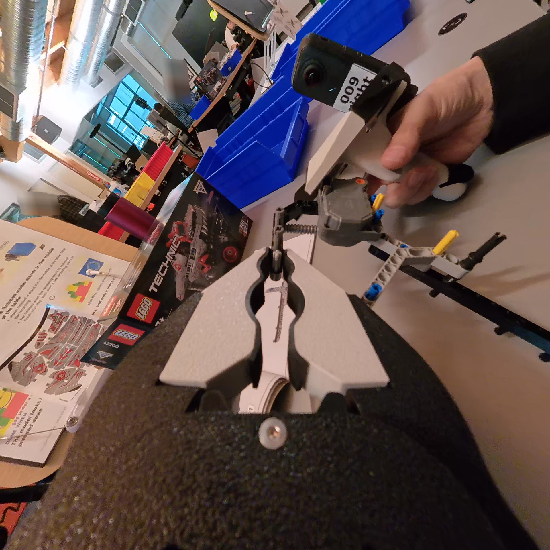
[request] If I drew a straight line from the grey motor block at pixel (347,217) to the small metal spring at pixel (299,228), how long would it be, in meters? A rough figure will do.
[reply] 0.03 m
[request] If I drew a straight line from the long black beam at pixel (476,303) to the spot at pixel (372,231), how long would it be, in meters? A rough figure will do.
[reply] 0.08 m
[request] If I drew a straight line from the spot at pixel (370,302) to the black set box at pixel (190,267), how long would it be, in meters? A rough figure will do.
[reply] 0.28 m
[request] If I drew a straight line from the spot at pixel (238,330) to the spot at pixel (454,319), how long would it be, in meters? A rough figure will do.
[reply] 0.18 m
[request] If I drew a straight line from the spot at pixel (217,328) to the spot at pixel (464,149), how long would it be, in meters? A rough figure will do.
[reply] 0.25 m
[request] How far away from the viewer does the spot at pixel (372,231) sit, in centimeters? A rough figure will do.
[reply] 14 cm
